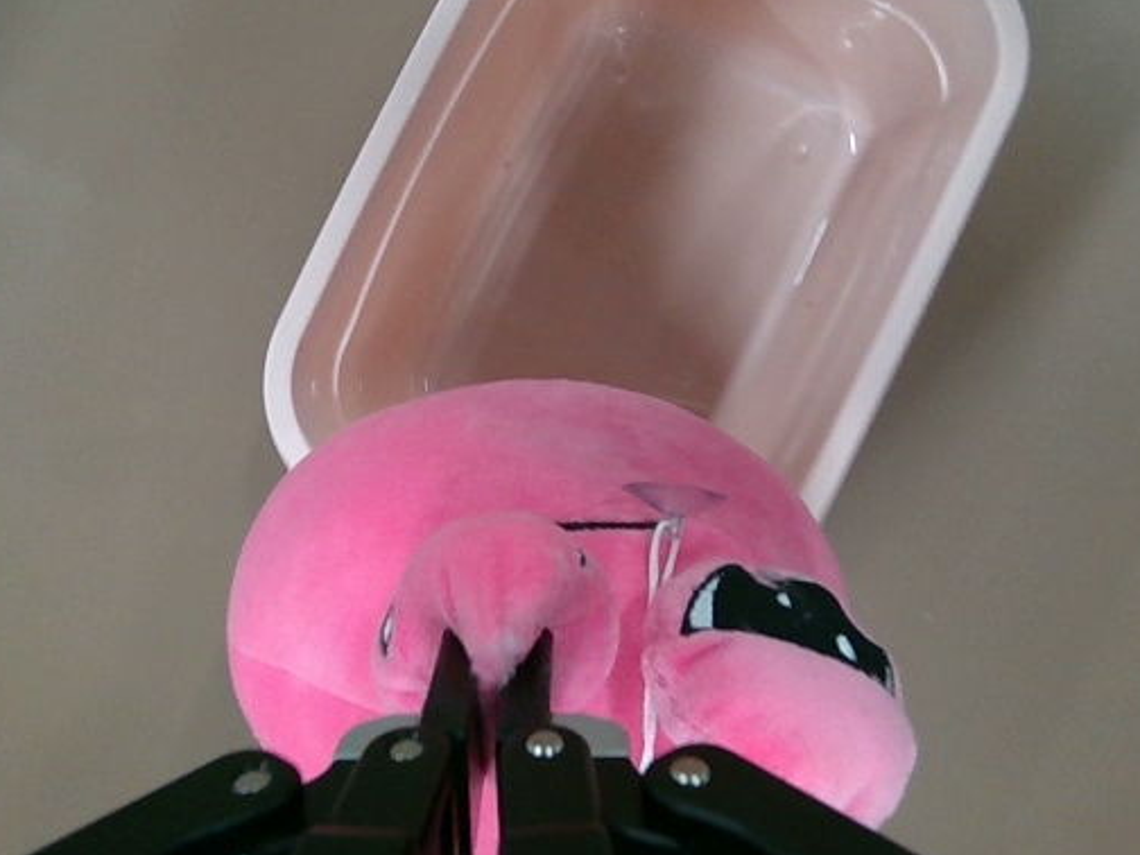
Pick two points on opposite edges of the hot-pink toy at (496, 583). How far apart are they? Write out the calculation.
Physical span ≈ 12.9 cm
Opposite edges: (240, 561), (849, 615)
Span in pixels = √((849 − 240)² + (615 − 561)²) = 611 px
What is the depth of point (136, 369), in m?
0.52
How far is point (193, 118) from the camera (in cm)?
52.0
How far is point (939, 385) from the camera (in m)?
0.49
